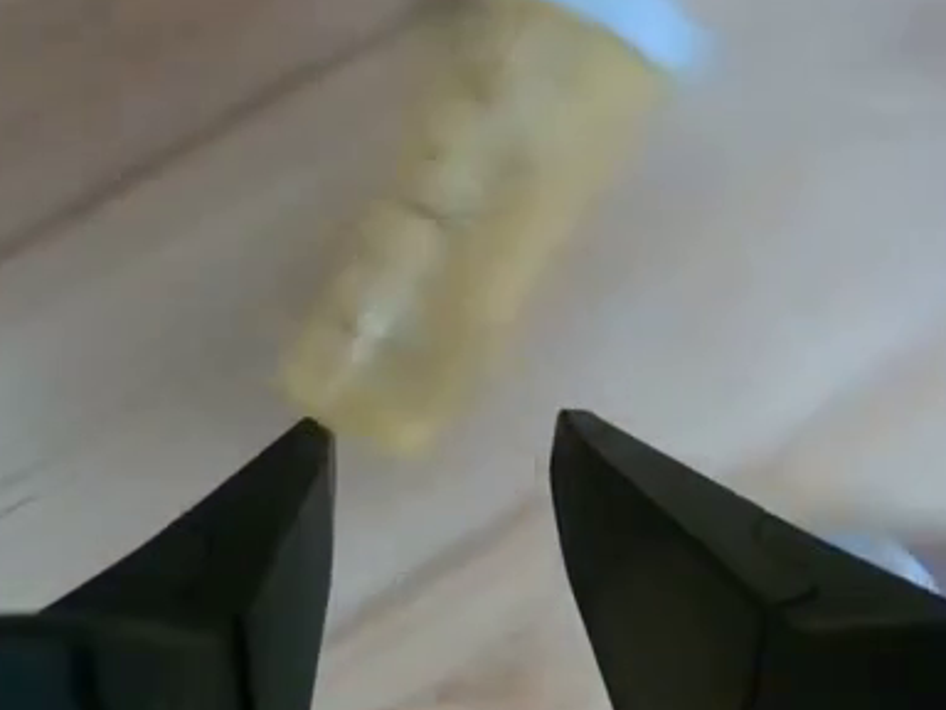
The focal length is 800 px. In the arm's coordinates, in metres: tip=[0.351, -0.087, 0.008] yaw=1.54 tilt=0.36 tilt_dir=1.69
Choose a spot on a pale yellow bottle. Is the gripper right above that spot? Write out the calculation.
Pale yellow bottle: at (572, 38)
Going straight down, the gripper lands at: (407, 407)
Gap right in the picture ≈ 0.022 m
Gap up in the picture ≈ 0.054 m
Picture right, in the arm's axes = (cos(yaw), sin(yaw)) = (cos(1.54), sin(1.54)) = (0.031, 1.000)
Picture up, in the arm's axes = (-sin(yaw), cos(yaw)) = (-1.000, 0.031)
Move = gap right * picture right + gap up * picture up = 0.022 * (0.031, 1.000) + 0.054 * (-1.000, 0.031) = (-0.053, 0.024) m
New position = tip + move = (0.351, -0.087) + (-0.053, 0.024) = (0.298, -0.063) m
Distance to move = sqrt((-0.053)^2 + 0.024^2) = 0.058 m
Lined up (within 0.02 m)? 0.058 >= 0.02, so no
